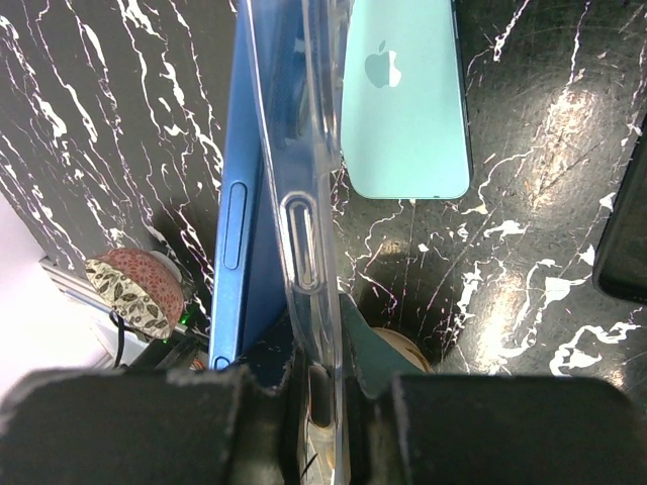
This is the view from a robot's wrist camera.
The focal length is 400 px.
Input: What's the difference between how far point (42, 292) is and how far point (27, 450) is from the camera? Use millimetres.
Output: 676
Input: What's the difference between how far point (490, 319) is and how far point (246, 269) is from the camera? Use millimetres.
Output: 194
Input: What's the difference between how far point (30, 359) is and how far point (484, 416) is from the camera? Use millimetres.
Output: 692
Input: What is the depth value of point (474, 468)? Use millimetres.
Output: 29
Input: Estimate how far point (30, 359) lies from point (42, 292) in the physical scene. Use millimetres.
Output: 132
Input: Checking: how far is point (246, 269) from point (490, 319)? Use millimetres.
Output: 236
